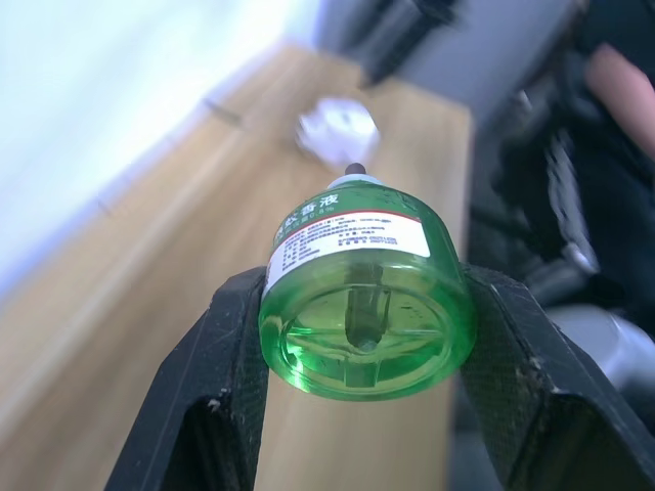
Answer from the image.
Query: I'd like the distance from the camera to the green liquid bottle @ (x=360, y=308). Give it in millimetres.
Result: 75 mm
Query: Distance of the surface at (x=276, y=331) from the lens? Give it in millimetres.
Result: 79 mm
Query: From this vantage point, how far off is the surface at (x=339, y=267)? Give it in millimetres.
Result: 71 mm
